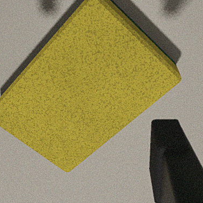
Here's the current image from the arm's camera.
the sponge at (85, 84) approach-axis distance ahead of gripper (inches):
2.8
